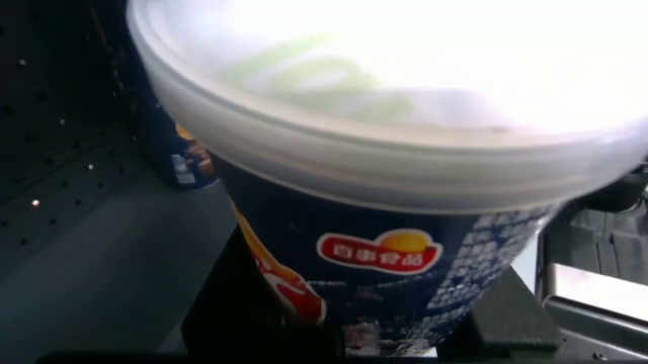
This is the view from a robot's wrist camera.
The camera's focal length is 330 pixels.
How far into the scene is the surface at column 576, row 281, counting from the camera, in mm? 381 mm
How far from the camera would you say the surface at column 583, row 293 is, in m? 0.372 m
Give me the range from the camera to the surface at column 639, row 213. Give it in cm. 43.5 cm
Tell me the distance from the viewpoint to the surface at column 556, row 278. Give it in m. 0.384 m
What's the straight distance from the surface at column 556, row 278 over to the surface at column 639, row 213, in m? 0.171 m
